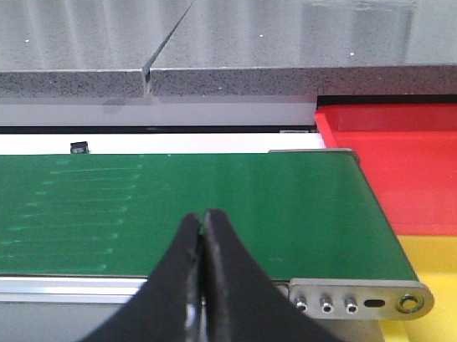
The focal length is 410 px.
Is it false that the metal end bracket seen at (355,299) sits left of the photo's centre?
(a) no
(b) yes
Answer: b
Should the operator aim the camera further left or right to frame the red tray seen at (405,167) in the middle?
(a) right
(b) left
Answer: a
